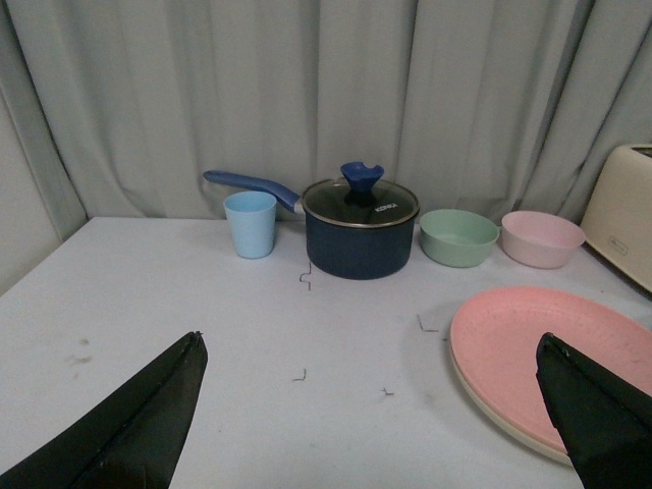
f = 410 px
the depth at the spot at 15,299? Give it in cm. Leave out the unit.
52.9
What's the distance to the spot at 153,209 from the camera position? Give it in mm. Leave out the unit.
705
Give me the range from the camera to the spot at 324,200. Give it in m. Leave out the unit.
0.578
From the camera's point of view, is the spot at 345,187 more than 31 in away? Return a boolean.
False
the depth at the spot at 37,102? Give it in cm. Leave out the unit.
58.1
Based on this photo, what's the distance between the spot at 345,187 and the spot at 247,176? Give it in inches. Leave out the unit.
6.3
